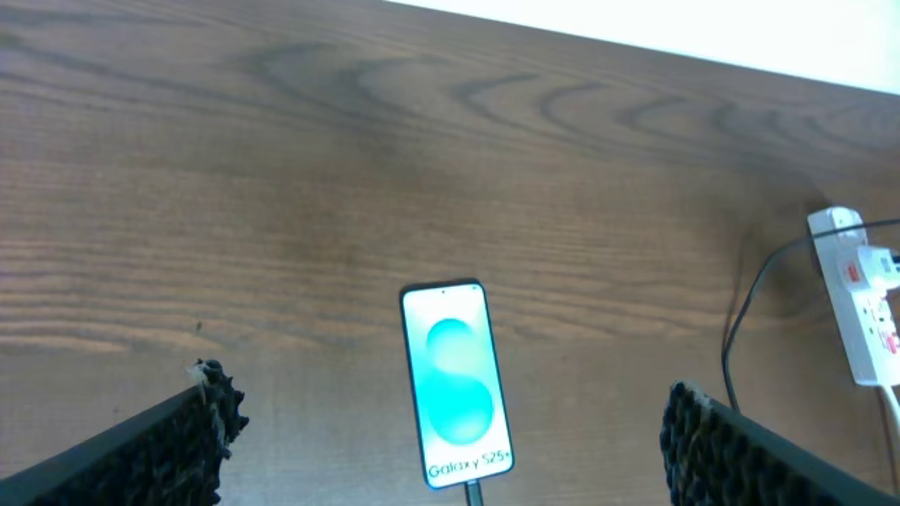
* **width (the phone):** 73mm.
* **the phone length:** 160mm.
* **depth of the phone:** 381mm.
